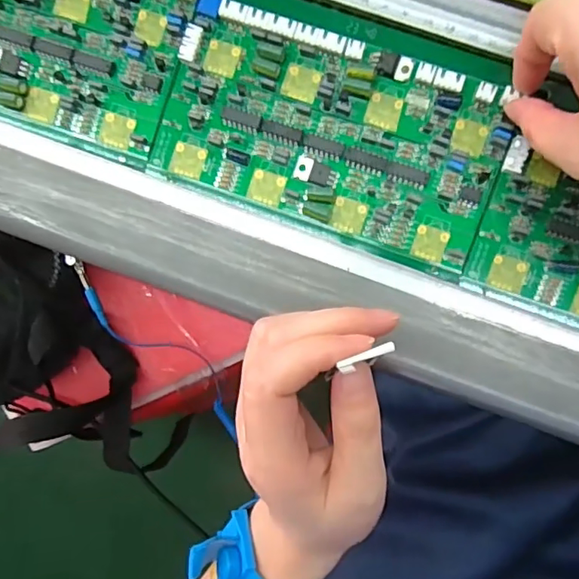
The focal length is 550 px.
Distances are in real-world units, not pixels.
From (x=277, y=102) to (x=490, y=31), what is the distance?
97 mm

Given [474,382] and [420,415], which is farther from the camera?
[420,415]

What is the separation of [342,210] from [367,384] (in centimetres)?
9.3

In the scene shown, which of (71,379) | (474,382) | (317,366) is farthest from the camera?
(71,379)

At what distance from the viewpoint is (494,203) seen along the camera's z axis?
0.811 feet

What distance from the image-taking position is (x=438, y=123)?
24.9cm

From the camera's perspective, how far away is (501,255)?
0.813 feet

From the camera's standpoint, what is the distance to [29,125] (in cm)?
26.4

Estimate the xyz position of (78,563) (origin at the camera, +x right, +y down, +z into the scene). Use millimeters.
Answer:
(-440, 574, 1127)

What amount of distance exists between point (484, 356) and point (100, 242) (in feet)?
0.595

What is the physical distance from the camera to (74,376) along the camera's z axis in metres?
0.537

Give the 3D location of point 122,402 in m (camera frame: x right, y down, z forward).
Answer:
(-0.155, 0.106, 0.506)

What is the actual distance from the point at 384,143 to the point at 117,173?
12.3 cm

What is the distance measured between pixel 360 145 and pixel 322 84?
3.3 cm

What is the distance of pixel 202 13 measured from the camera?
0.256m

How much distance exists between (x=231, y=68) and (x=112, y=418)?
35.5 centimetres

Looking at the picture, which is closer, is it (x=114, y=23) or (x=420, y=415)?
(x=114, y=23)

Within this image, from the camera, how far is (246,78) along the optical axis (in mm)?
258

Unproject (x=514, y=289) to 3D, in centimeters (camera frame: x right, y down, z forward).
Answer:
(10.2, 0.0, 24.7)

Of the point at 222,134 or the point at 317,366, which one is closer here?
the point at 317,366

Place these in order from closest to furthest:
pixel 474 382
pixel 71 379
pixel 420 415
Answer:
pixel 474 382, pixel 420 415, pixel 71 379

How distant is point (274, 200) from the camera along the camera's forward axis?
257mm

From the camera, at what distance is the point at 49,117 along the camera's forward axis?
26.6 centimetres
